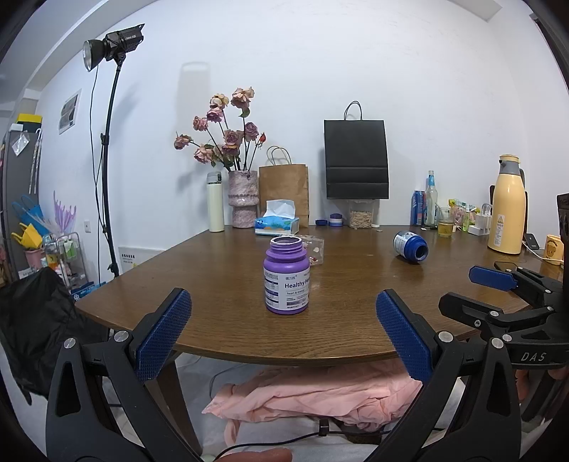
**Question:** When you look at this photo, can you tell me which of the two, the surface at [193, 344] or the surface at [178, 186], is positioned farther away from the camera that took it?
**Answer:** The surface at [178, 186]

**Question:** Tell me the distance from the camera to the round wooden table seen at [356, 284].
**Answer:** 367 millimeters

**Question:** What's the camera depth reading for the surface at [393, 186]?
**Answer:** 915 millimeters

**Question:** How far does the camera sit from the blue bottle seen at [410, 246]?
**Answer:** 431 millimeters

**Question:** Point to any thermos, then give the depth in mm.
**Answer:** [215, 201], 816 millimeters

